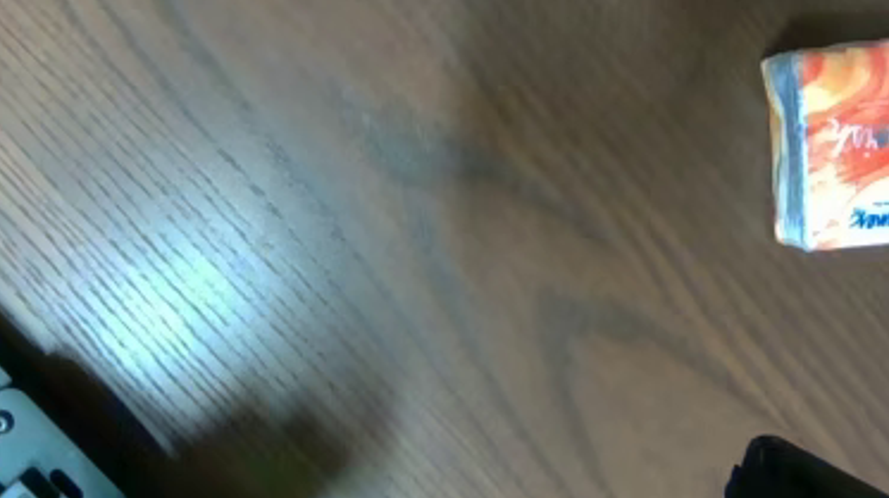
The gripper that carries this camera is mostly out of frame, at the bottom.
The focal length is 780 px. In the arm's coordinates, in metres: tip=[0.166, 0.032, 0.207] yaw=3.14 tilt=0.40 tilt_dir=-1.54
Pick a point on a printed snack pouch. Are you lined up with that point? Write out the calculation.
Printed snack pouch: at (852, 94)
Going straight down, the gripper lands at: (356, 266)
Offset right in the image ≈ 0.174 m
Offset up in the image ≈ 0.067 m
Image right, in the arm's axes = (cos(yaw), sin(yaw)) = (cos(3.14), sin(3.14)) = (-1.000, 0.002)
Image up, in the arm's axes = (-sin(yaw), cos(yaw)) = (-0.002, -1.000)
Move = offset right × image right + offset up × image up = 0.174 × (-1.000, 0.002) + 0.067 × (-0.002, -1.000) = (-0.174, -0.067) m
Target = tip + move = (0.166, 0.032) + (-0.174, -0.067) = (-0.008, -0.035) m
Length of the move = √((-0.174)² + (-0.067)²) = 0.186 m
Lined up (within 0.02 m)? 0.186 ≥ 0.02, so no
